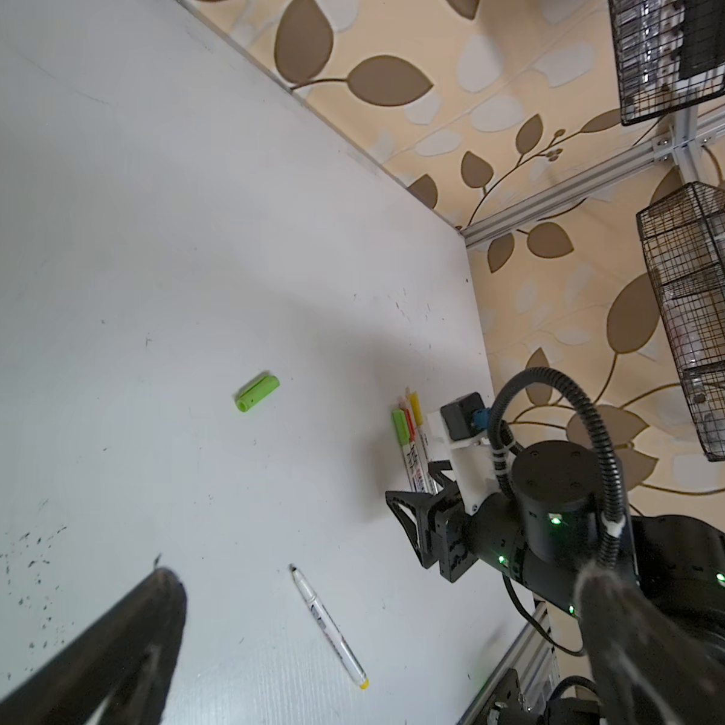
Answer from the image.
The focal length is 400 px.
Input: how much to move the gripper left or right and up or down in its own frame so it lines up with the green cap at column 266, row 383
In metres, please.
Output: Shift 0.097 metres left and 0.080 metres down.
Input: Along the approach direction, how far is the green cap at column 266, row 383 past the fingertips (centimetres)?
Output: 23.0 centimetres along the approach axis.
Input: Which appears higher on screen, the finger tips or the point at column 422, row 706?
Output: The finger tips are higher in the picture.
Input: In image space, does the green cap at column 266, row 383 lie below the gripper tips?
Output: No.
